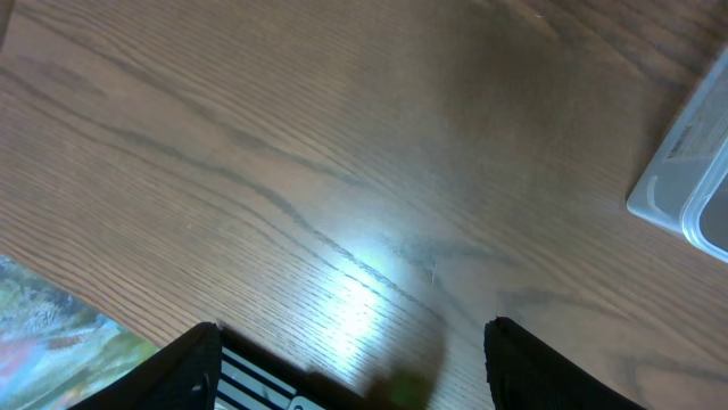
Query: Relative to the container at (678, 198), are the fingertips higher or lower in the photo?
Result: lower
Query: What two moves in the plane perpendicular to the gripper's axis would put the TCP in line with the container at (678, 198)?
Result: 19.8 cm right, then 2.5 cm down
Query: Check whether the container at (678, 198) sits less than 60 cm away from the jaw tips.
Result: yes
